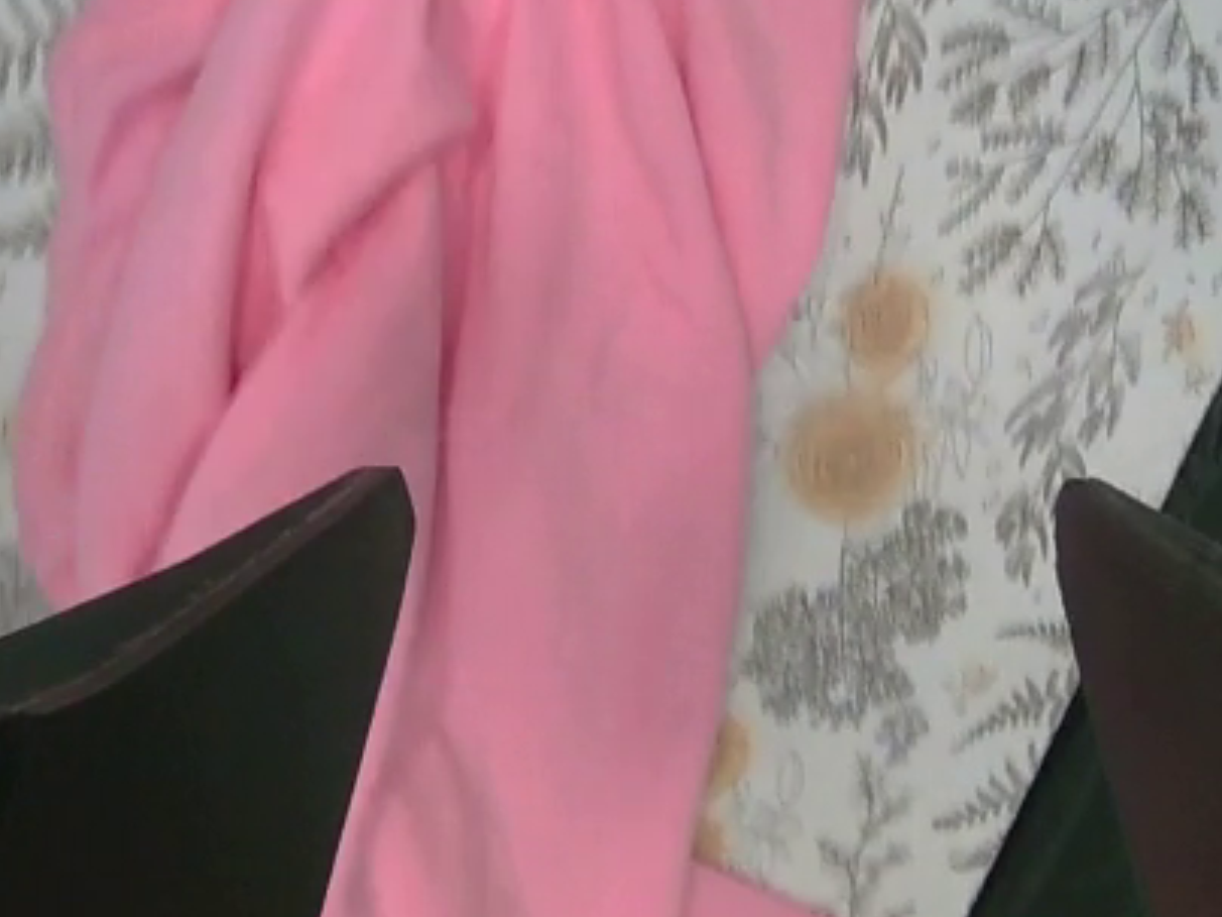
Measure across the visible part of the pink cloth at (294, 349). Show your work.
Physical size ≈ 18.6 cm
Opposite edges: (38, 352), (770, 344)
Apparent size = √((770 - 38)² + (352 - 344)²) = 732 px
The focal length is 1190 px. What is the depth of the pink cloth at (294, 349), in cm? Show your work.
Depth = focal length · physical size / apparent size = 1190 · 18.6 / 732 = 30.2 cm
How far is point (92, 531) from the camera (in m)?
0.27
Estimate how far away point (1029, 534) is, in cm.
37.6
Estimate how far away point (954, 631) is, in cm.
37.9
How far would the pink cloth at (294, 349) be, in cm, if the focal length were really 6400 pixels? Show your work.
Depth = focal length · physical size / apparent size = 6400 · 18.6 / 732 = 162.6 cm
